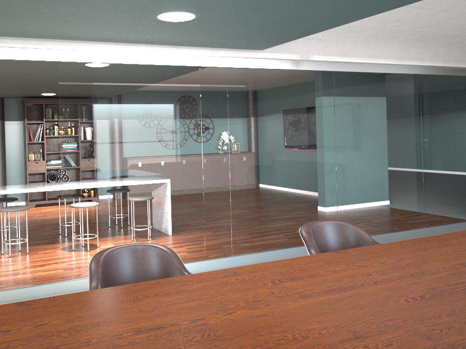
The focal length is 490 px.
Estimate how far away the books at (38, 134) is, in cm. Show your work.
Edge pixels: (40, 124), (36, 141)
Actual span ≈ 33.1 cm
Span in pixels = √((40 - 36)² + (141 - 124)²) = 17 px
Depth = focal length × actual span / span in pixels = 490 × 33.1 / 17 = 954.1 cm
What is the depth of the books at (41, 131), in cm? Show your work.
Edge pixels: (42, 123), (40, 141)
Actual span ≈ 33.2 cm
Span in pixels = √((42 - 40)² + (141 - 123)²) = 18 px
Depth = focal length × actual span / span in pixels = 490 × 33.2 / 18 = 903.8 cm
